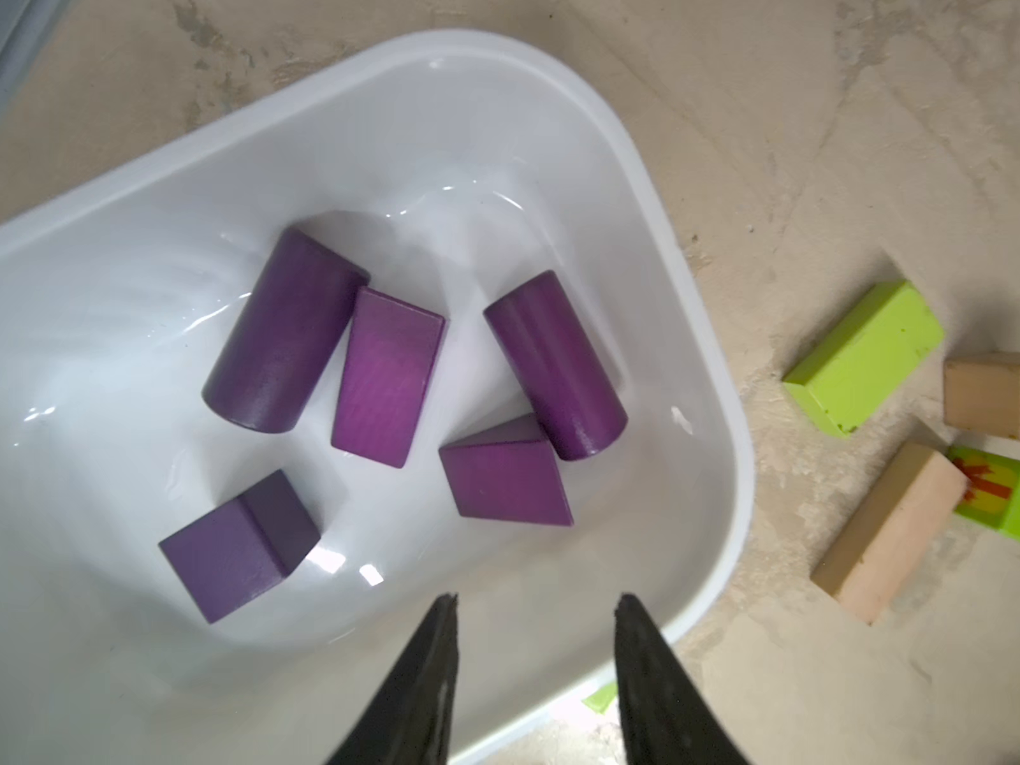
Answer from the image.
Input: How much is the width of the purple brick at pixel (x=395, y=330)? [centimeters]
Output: 2.9 cm.
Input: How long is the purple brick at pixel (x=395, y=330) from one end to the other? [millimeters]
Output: 59 mm.
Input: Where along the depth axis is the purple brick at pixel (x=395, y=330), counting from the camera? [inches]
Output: 5.6 in.
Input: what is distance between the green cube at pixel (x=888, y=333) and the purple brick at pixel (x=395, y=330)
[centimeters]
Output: 19.3 cm.
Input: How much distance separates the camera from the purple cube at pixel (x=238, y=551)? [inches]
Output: 5.4 in.
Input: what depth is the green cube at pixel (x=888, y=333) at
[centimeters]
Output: 17.5 cm.
